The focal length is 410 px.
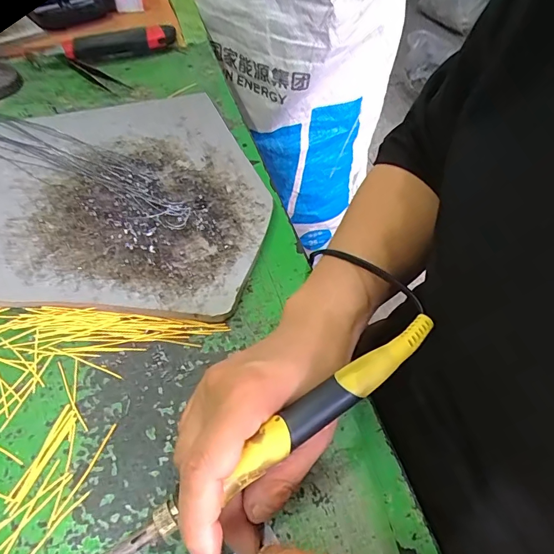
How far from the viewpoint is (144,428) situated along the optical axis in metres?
0.243

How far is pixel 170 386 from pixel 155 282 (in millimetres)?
78

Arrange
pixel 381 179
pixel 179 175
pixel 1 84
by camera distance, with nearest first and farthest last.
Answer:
pixel 381 179 → pixel 179 175 → pixel 1 84

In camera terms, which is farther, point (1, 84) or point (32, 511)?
point (1, 84)

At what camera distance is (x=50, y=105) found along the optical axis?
453 mm

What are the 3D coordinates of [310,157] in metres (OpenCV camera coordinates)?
(0.062, -0.219, 0.749)

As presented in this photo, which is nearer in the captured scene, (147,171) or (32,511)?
(32,511)

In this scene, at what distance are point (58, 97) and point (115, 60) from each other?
107mm

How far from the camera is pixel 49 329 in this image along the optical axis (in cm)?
27.7

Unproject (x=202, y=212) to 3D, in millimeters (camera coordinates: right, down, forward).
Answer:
(-62, -54, 340)

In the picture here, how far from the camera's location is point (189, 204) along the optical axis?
345 millimetres

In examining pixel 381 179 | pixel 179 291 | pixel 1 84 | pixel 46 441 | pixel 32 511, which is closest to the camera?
pixel 32 511

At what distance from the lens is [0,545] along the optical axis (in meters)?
0.202

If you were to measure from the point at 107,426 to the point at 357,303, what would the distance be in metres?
0.166

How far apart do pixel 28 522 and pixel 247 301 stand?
0.586 feet

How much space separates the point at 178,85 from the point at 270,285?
1.083 feet

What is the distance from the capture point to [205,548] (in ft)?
0.532

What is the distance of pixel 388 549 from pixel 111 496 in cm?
14.9

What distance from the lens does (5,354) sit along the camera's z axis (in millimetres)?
265

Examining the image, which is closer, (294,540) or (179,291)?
(294,540)

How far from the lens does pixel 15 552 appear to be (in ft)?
0.660

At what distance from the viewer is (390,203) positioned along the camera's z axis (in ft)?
0.996

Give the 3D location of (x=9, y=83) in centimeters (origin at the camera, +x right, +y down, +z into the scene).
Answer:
(-30.8, -22.3, 47.0)
